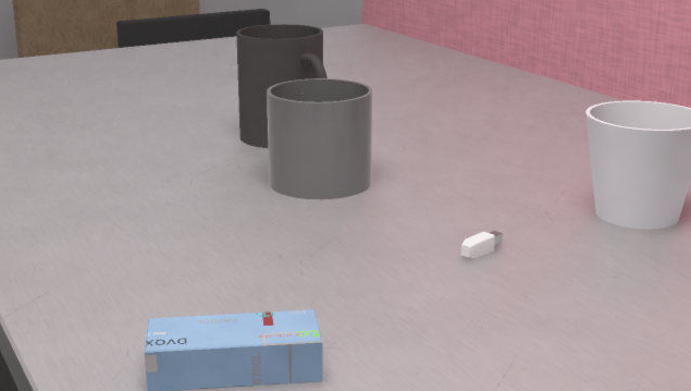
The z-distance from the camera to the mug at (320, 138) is 83.6 cm.
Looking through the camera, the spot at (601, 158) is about 78.6 cm away.
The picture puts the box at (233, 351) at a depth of 55.4 cm.
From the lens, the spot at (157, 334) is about 56.5 cm away.
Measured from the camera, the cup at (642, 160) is 76.4 cm away.
